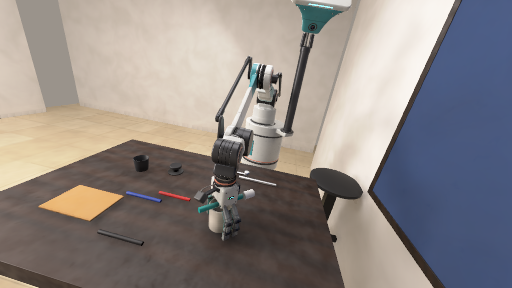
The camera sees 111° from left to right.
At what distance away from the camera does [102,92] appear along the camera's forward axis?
3.828 metres

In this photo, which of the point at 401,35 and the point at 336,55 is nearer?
the point at 401,35

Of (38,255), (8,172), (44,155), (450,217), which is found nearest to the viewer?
(38,255)

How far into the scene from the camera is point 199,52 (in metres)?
3.220

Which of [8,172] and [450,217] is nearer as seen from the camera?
[450,217]

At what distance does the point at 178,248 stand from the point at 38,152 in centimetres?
293.7

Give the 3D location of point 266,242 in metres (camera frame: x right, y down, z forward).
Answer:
(0.033, 0.307, 0.560)

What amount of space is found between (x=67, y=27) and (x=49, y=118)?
183.6cm

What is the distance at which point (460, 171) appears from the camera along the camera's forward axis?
0.557 metres

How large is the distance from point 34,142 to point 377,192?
150.77 inches

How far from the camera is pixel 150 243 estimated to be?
19.72 inches

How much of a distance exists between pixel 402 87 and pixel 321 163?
141.8 centimetres

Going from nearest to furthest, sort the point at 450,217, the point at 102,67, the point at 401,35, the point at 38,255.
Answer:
the point at 38,255 → the point at 450,217 → the point at 401,35 → the point at 102,67

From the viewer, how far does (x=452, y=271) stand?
1.714 ft

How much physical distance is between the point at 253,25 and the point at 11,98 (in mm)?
4117

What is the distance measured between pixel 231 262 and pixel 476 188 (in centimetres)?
71.4

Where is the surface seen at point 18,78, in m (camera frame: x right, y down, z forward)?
(-3.908, -1.078, 2.953)

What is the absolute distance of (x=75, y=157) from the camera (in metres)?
2.187

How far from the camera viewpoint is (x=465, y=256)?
1.634 feet

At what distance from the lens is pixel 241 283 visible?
1.450 feet

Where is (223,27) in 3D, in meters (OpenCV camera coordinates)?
(-0.546, -1.959, 3.018)

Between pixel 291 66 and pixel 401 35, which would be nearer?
pixel 401 35

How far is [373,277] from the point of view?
3.044 feet
